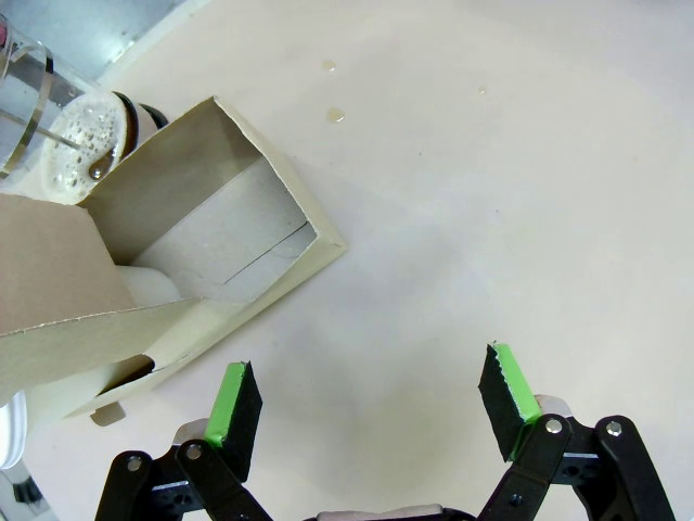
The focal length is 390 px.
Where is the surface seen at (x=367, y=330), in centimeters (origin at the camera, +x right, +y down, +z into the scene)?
(1.2, 3.9, 23.7)

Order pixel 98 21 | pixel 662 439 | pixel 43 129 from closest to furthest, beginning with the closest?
pixel 43 129 < pixel 662 439 < pixel 98 21

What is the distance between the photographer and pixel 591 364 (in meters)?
0.21

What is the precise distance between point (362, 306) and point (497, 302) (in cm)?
8.3

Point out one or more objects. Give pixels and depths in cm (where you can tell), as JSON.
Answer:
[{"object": "glass jug", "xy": [43, 98]}, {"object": "brown carrier", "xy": [178, 185], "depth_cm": 22.3}]

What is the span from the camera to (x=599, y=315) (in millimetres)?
216

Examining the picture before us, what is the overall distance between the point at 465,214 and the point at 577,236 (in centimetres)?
7.6

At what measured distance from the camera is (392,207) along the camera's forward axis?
240 millimetres

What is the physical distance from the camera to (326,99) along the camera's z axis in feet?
0.82

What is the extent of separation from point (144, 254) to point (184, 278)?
3.9cm

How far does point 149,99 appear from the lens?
0.892ft

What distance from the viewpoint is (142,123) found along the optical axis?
0.696 feet

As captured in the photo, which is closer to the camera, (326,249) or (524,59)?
(326,249)

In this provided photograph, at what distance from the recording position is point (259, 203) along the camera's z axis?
0.25 metres

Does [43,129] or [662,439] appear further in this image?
[662,439]

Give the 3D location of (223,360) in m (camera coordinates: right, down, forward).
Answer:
(-0.082, 0.063, 0.249)

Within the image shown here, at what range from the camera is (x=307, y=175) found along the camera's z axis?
0.25m

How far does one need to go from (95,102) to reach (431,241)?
216mm
